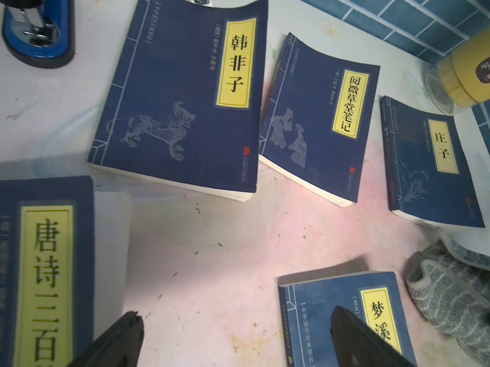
> How far does the cover near x=315, y=126 sit from the gripper fingertips? (Unit: inches)
about 8.4 inches
> Are the jaws nearer the larger book near x=179, y=127 or the grey cloth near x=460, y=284?
the larger book
